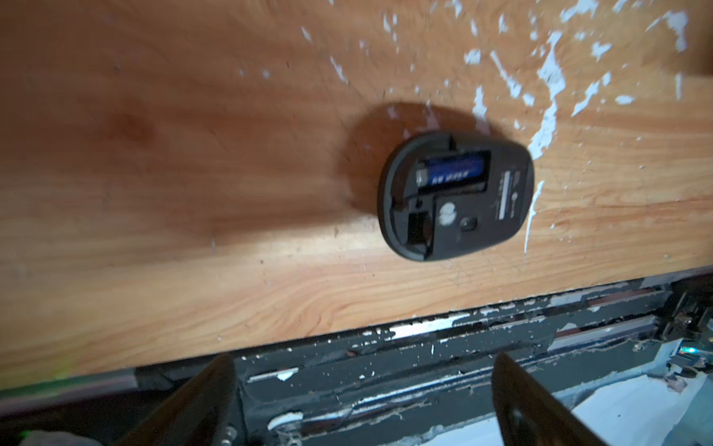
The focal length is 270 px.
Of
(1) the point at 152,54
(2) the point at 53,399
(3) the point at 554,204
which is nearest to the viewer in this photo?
(1) the point at 152,54

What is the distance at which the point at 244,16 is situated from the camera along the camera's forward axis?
0.347 ft

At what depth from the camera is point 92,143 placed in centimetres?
10.8

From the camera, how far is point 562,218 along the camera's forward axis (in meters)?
0.190

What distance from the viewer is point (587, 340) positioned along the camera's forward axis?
0.260m

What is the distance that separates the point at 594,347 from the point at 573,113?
0.750 ft

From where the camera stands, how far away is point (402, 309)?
7.12 inches

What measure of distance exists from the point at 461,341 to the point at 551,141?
150mm

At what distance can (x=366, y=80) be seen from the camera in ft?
0.413

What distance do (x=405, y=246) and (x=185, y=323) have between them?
123 mm

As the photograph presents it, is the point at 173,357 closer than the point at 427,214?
No

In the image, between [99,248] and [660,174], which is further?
[660,174]

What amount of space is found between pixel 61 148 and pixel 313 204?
0.102 meters

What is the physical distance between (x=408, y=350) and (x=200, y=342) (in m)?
0.139

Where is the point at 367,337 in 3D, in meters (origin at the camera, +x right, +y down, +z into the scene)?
(0.008, 0.073, 0.185)

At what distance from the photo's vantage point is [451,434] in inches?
9.85

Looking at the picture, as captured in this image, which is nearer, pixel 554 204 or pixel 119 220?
pixel 119 220

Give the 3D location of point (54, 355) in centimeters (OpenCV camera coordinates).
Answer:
(-14.8, 6.1, 13.4)

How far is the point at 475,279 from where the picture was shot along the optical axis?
18.9 centimetres

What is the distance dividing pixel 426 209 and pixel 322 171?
0.055 meters

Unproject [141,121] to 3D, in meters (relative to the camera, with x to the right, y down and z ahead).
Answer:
(-0.088, -0.039, 0.109)

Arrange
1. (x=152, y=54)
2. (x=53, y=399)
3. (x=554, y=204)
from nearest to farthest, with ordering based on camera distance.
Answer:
(x=152, y=54) → (x=53, y=399) → (x=554, y=204)

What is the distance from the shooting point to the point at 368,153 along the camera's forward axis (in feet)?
0.455
